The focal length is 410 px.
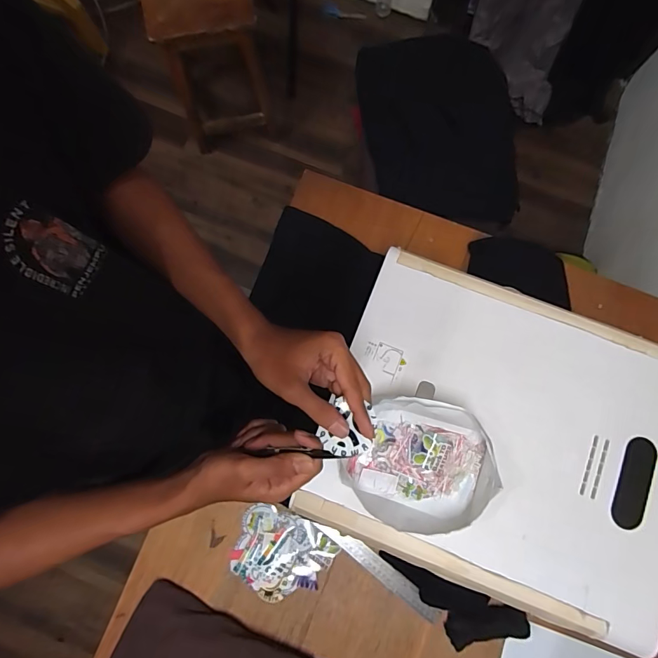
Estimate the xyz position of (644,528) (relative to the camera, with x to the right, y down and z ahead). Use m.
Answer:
(0.417, 0.264, 0.522)

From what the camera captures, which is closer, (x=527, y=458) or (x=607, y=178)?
(x=527, y=458)

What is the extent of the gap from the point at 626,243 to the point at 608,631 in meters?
1.61

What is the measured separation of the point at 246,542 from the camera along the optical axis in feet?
2.24

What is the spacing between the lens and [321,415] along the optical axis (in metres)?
0.37

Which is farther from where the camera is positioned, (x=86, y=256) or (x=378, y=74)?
(x=378, y=74)

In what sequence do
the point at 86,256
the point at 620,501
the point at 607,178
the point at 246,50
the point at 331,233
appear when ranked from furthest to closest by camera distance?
the point at 607,178, the point at 246,50, the point at 331,233, the point at 620,501, the point at 86,256

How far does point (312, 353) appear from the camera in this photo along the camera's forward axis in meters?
0.37

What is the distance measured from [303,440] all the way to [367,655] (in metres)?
0.50

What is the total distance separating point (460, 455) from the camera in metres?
0.54

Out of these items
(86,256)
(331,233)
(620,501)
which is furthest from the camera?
(331,233)

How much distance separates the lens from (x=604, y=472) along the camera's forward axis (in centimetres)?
54.0

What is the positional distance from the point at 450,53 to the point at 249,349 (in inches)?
40.35

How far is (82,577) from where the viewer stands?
4.612 ft

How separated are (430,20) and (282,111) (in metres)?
0.83

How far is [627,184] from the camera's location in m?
1.65

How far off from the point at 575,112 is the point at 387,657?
7.251ft

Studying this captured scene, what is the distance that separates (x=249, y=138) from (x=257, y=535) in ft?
4.96

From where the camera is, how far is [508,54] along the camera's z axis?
173.6 centimetres

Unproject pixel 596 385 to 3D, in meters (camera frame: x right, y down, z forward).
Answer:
(0.380, 0.081, 0.570)

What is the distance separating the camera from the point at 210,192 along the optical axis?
1684mm

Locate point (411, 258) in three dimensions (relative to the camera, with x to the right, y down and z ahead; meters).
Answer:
(0.124, -0.105, 0.613)

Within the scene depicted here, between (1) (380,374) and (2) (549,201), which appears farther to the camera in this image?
(2) (549,201)
